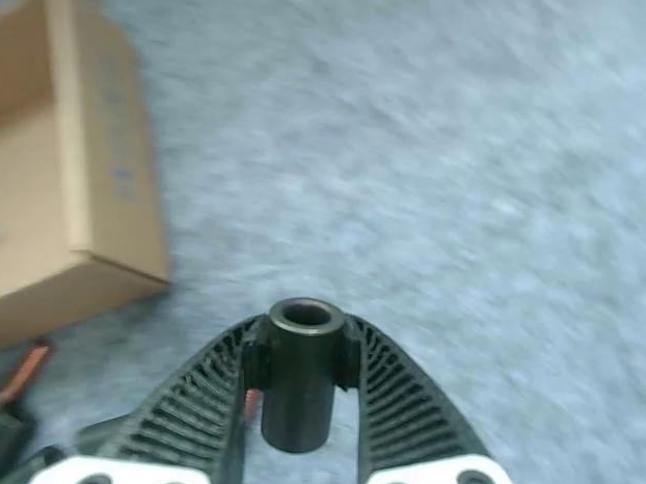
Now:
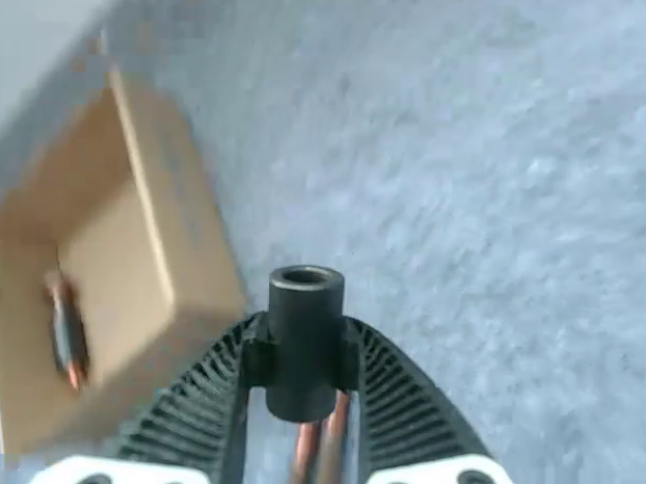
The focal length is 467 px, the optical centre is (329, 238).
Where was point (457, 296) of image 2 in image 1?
[394, 316]
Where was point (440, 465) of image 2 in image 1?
on the gripper
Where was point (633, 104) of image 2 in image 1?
[611, 171]
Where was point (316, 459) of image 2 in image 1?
hidden
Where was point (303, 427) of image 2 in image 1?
hidden
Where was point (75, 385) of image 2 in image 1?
out of view
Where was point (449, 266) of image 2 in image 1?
[393, 283]
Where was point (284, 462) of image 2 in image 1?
hidden
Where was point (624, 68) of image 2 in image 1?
[612, 133]
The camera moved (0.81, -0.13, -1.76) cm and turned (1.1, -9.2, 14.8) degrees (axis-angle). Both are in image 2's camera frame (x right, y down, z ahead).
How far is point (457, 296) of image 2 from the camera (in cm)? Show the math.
Same point in image 1: (394, 316)
Lens distortion: small
With the camera's turn undone = (394, 316) rotated by (-1.1, 9.2, -14.8) degrees = (492, 298)
Disparity in x = 492 − 457 = 35 px
Pixels from centre = 492 − 329 = 163 px
Depth = (focal length × move right − pixels from centre × move ahead) ÷ disparity = (467 × 0.81 − 163 × (-1.76)) ÷ 35 = (378.27 − (-286.88)) ÷ 35 = 665.15 ÷ 35 = 19.0 cm
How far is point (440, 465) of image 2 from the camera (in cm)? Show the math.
Same point in image 1: it moves with the camera, so can't triangulate
Estimated depth ≈ 7.4 cm
